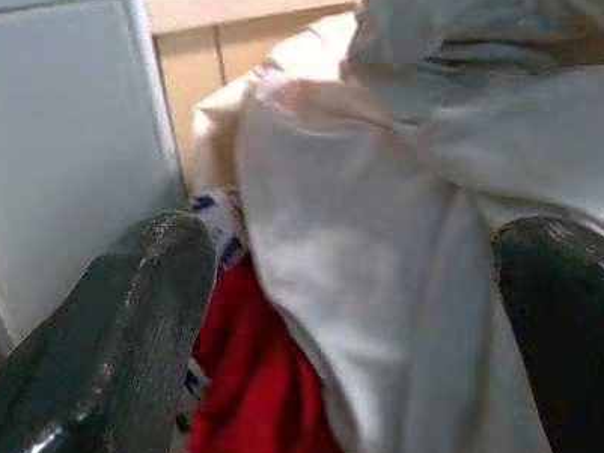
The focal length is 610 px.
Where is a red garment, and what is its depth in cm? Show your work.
Location: (259, 411)
Edge pixels: (199, 402), (310, 363)
Span in the image = sqrt((310 - 199)^2 + (402 - 363)^2) = 118 px
Physical span ≈ 5.4 cm
Distance from the camera = focal length * physical span / span in the image = 610 * 5.4 / 118 = 27.9 cm
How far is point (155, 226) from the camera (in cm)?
8.8
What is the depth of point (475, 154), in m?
0.26
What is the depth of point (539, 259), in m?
0.09
